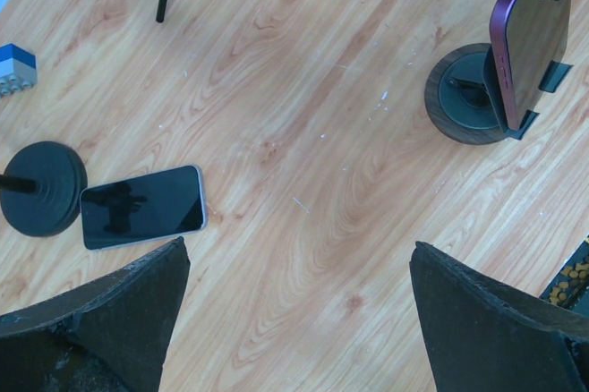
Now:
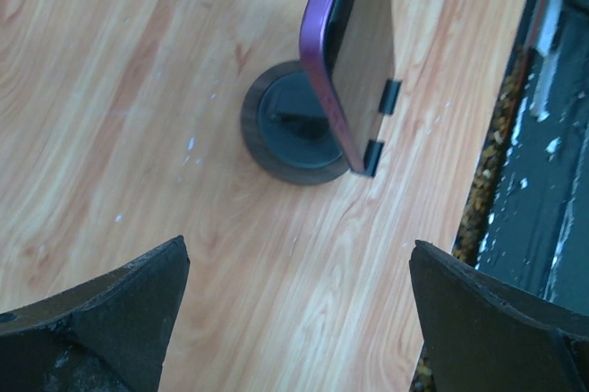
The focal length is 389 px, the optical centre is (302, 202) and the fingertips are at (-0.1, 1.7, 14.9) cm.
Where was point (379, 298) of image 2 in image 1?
[502, 250]
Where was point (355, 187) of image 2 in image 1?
[508, 154]
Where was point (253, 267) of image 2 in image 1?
[405, 193]
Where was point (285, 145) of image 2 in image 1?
[456, 107]
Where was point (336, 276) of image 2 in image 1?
[469, 220]
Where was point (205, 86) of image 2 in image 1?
[406, 55]
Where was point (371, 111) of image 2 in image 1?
[536, 86]
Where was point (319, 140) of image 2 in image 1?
[485, 107]
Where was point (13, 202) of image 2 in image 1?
[266, 112]
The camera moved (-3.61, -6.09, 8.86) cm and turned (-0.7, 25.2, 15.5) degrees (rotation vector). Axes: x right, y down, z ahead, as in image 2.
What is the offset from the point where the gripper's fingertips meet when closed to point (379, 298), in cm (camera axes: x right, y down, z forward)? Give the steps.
In image 1: (502, 250)
Lens distortion: small
Corrected for the turn = (502, 250) rotated by (0.7, -25.2, -15.5) degrees = (321, 213)
Disparity in y = 213 - 298 = -85 px
Pixels from centre = 213 - 202 = 11 px
Depth = (focal length · move down - pixels from centre · move ahead) / disparity = (389 · (-6.09) - 11 · 8.86) / (-85) = (-2369.01 - 97.46) / (-85) = -2466.47 / (-85) = 29.0 cm
Right of the camera = (x - centre x) · depth / focal length = (379 - 302) · 29.0 / 389 = 5.7 cm
Down from the camera = (y - centre y) · depth / focal length = (298 - 202) · 29.0 / 389 = 7.2 cm
From the fingertips = (right, down, depth) - fingertips = (5.7, 7.2, 29.0) - (-0.1, 1.7, 14.9) = (5.8, 5.5, 14.1) cm
If I closed now, would that point be between the fingertips? no
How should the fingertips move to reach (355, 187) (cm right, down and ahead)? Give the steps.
In image 1: (508, 154)
Lens distortion: small
Corrected for the turn = (508, 154) rotated by (0.7, -25.2, -15.5) degrees = (304, 129)
Disparity in y = 129 - 187 = -58 px
Pixels from centre = 129 - 202 = -73 px
Depth = (focal length · move down - pixels from centre · move ahead) / disparity = (389 · (-6.09) - (-73) · 8.86) / (-58) = (-2369.01 - (-646.78)) / (-58) = -1722.23 / (-58) = 29.7 cm
Right of the camera = (x - centre x) · depth / focal length = (355 - 302) · 29.7 / 389 = 4.0 cm
Down from the camera = (y - centre y) · depth / focal length = (187 - 202) · 29.7 / 389 = -1.1 cm
From the fingertips = (right, down, depth) - fingertips = (4.0, -1.1, 29.7) - (-0.1, 1.7, 14.9) = (4.1, -2.8, 14.8) cm
If I closed now, would that point be between the fingertips? no
